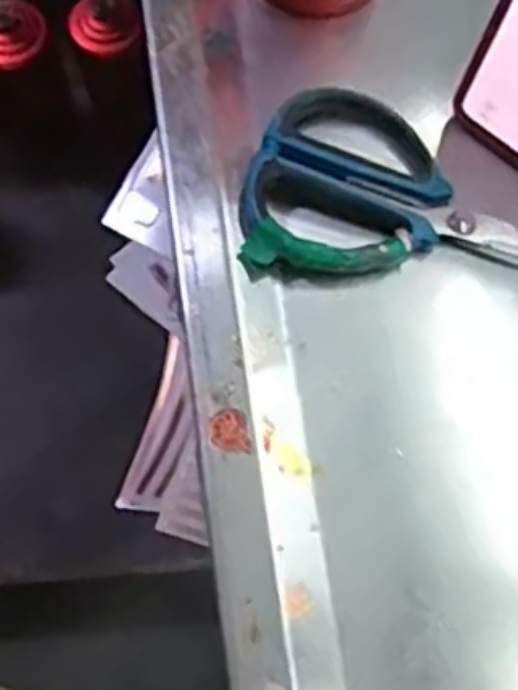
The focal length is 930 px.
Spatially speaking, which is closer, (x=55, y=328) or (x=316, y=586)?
(x=316, y=586)

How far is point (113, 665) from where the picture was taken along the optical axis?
3.204 feet

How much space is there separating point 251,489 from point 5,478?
69.6cm

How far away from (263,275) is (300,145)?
0.062 m

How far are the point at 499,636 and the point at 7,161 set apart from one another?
2.897ft

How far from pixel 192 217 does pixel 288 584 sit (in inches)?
6.63

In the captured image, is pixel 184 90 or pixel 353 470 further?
pixel 184 90

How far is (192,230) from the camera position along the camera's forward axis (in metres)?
0.420

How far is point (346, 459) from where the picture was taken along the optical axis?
387 millimetres

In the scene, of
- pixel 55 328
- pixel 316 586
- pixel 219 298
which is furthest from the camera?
pixel 55 328

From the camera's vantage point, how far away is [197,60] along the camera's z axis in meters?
0.456

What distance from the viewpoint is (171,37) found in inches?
17.88

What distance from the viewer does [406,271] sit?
421 millimetres

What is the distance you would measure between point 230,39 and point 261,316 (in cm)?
14.6

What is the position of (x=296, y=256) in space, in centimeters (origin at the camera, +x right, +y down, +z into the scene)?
(1.7, -3.8, 40.8)

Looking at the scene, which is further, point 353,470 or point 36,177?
point 36,177

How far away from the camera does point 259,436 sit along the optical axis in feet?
1.266

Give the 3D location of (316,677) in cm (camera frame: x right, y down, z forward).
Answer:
(2.2, 13.1, 35.2)

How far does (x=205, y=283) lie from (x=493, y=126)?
0.506 ft

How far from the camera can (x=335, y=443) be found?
39.0 centimetres

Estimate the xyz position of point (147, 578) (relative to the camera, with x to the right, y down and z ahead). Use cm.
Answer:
(-11.9, 24.9, 97.0)

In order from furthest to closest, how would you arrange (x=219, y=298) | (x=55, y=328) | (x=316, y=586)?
(x=55, y=328) > (x=219, y=298) > (x=316, y=586)

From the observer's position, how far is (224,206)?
42.9cm
